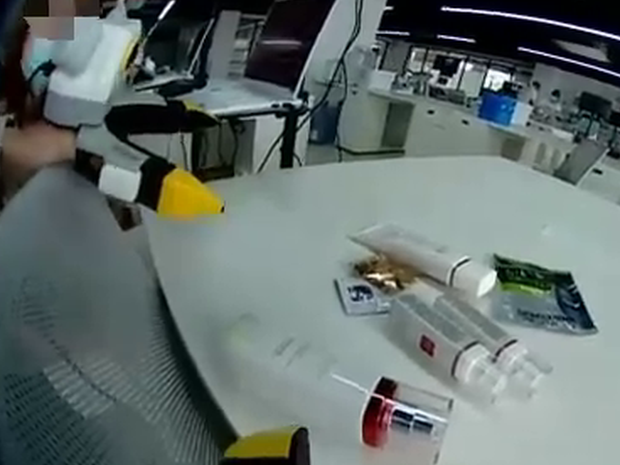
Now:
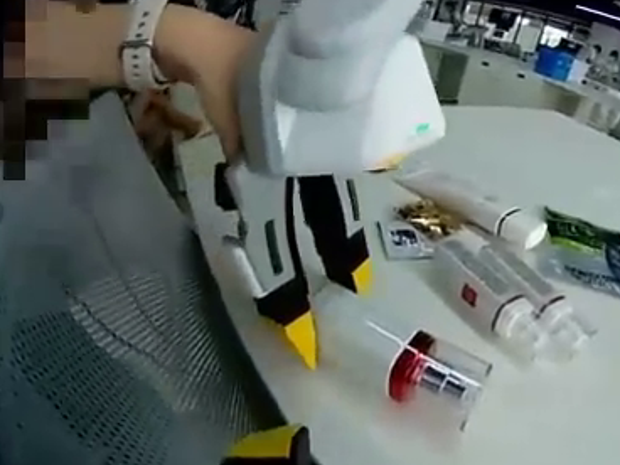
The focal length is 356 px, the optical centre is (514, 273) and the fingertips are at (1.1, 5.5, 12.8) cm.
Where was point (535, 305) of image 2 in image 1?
[490, 350]
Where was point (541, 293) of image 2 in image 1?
[495, 338]
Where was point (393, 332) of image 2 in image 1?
[358, 382]
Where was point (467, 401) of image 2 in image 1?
[436, 437]
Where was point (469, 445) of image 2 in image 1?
out of view
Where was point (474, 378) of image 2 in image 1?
[439, 414]
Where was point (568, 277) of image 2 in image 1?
[521, 320]
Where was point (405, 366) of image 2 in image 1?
[374, 412]
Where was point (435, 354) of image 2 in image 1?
[400, 397]
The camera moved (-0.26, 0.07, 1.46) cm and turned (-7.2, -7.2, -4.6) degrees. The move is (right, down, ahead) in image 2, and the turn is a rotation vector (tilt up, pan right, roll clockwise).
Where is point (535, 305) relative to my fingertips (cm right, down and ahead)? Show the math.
In image 1: (490, 350)
Lens distortion: small
With the camera's turn undone = (490, 350) rotated by (7.2, 7.2, 4.6) degrees = (531, 304)
Parallax in x = 531 − 535 = -4 px, too small to triangulate
Depth by eye ≈ 26.6 cm
Right of the camera = (x − centre x) × depth ÷ focal length = (535 − 514) × 26.6 ÷ 356 = 1.6 cm
Down from the camera = (y − centre y) × depth ÷ focal length = (305 − 273) × 26.6 ÷ 356 = 2.4 cm
From the fingertips = (right, down, depth) − fingertips = (1.6, 2.4, 26.6) − (1.1, 5.5, 12.8) = (0.5, -3.1, 13.8) cm
Between the fingers? no
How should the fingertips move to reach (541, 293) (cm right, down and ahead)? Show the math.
In image 1: (495, 338)
Lens distortion: small
With the camera's turn undone = (495, 338) rotated by (7.2, 7.2, 4.6) degrees = (536, 293)
Parallax in x = 536 − 541 = -5 px, too small to triangulate
Depth by eye ≈ 27.7 cm
Right of the camera = (x − centre x) × depth ÷ focal length = (541 − 514) × 27.7 ÷ 356 = 2.1 cm
Down from the camera = (y − centre y) × depth ÷ focal length = (293 − 273) × 27.7 ÷ 356 = 1.6 cm
From the fingertips = (right, down, depth) − fingertips = (2.1, 1.6, 27.7) − (1.1, 5.5, 12.8) = (1.0, -3.9, 14.9) cm
Between the fingers? no
